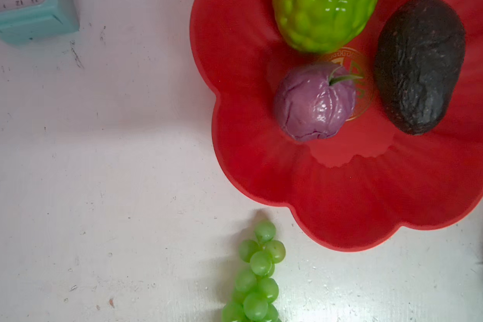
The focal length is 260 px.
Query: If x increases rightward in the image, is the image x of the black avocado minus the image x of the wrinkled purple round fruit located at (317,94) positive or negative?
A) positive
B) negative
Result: A
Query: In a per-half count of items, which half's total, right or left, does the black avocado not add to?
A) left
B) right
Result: A
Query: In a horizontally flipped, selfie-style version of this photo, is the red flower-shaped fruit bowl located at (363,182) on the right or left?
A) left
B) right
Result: A
